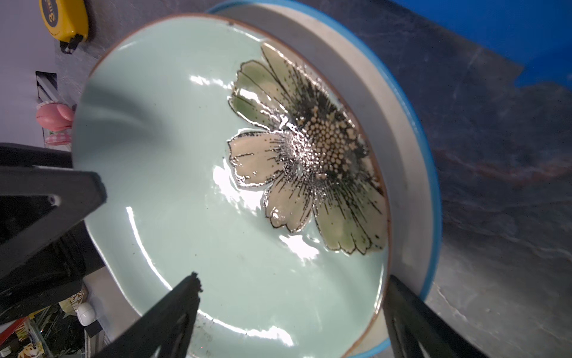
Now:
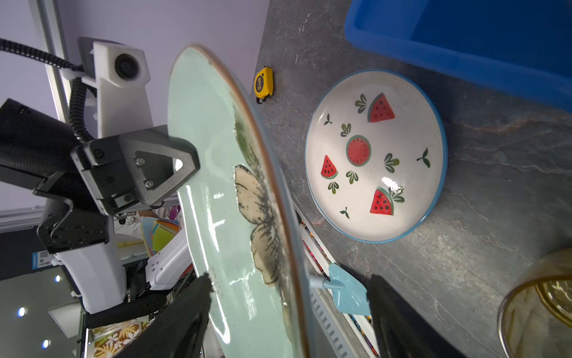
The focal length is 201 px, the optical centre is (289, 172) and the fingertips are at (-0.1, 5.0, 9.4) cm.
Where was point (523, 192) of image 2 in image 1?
[534, 290]
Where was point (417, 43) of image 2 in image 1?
out of view
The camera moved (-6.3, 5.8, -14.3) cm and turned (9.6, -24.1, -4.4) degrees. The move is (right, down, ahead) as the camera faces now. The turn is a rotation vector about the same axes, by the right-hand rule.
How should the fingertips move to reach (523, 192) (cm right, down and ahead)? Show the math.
In image 1: (534, 290)
Lens distortion: small
Without the rotation = (534, 290) rotated by (-9.6, 24.1, 4.4) degrees = (1223, 691)
Shift in x = 1223 - 523 = 700 px
Pixels from centre = 1223 - 289 = 934 px
Depth = (focal length · move right - pixels from centre · move ahead) / shift = (201 · (-6.3) - 934 · (-14.3)) / 700 = (-1266.3 - (-13356.2)) / 700 = 12089.9 / 700 = 17.3 cm
Right of the camera = (x - centre x) · depth / focal length = (523 - 289) · 17.3 / 201 = 20.1 cm
Down from the camera = (y - centre y) · depth / focal length = (192 - 172) · 17.3 / 201 = 1.7 cm
Offset = (right, down, depth) - fingertips = (20.1, 1.7, 17.3) - (-0.1, 5.0, 9.4) = (20.2, -3.3, 7.9) cm
Between the fingers? no
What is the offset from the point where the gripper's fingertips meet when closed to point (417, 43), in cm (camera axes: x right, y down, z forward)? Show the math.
In image 1: out of view, so can't triangulate
Depth ≈ 14.6 cm
Right of the camera ≈ 9.3 cm
Down from the camera ≈ -8.8 cm
Offset = (right, down, depth) - fingertips = (9.3, -8.8, 14.6) - (-0.1, 5.0, 9.4) = (9.4, -13.8, 5.2) cm
Between the fingers? no
